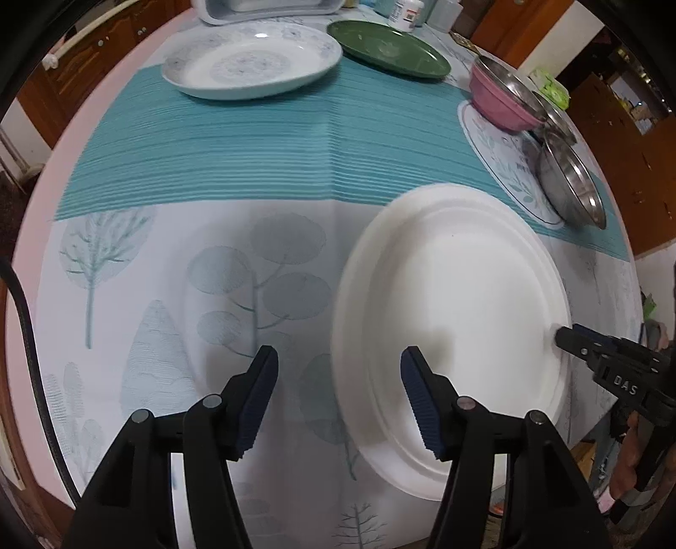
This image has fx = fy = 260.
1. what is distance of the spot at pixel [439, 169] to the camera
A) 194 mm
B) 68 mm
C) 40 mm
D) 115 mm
A
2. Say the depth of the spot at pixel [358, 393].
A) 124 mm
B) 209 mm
A
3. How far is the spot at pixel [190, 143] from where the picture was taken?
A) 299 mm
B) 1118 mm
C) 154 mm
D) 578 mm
C
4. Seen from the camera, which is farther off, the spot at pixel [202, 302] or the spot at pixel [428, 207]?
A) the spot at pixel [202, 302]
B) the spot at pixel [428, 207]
B
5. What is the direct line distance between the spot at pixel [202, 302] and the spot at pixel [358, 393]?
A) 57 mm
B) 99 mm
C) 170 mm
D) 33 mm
B
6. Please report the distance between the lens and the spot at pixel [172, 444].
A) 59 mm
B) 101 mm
A
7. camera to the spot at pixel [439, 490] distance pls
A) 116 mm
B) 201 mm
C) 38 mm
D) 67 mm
A
